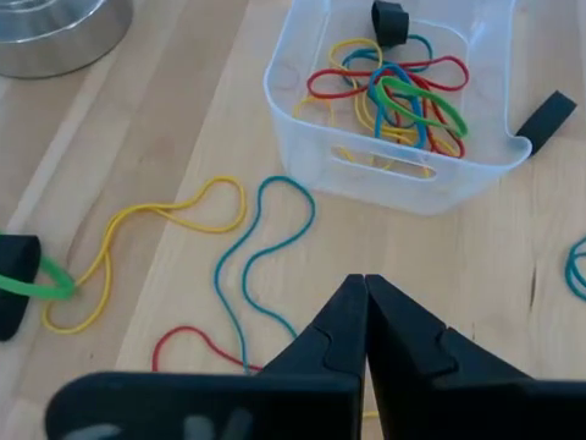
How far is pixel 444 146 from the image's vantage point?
275mm

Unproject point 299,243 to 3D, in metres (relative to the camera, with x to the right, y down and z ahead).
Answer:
(0.005, 0.015, 0.252)

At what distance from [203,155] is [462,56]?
0.220 metres

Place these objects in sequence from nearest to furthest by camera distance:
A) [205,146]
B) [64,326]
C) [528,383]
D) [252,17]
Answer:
[528,383] → [64,326] → [205,146] → [252,17]

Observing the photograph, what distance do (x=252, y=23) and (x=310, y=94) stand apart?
8.4 centimetres

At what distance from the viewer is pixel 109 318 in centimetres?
23.3

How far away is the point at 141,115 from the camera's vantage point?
0.286 m

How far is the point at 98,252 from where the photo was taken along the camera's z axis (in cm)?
24.8

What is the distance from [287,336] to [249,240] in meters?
0.064

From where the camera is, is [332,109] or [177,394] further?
[332,109]

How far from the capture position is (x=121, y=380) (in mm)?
36

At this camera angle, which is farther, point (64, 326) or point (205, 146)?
point (205, 146)

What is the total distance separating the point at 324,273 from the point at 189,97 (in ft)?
0.530

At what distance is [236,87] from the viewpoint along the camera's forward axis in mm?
297

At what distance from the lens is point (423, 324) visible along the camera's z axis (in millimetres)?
73

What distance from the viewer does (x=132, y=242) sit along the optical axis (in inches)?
9.87

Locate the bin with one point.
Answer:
(396, 135)

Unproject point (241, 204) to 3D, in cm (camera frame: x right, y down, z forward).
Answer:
(-3.3, -1.0, 26.0)
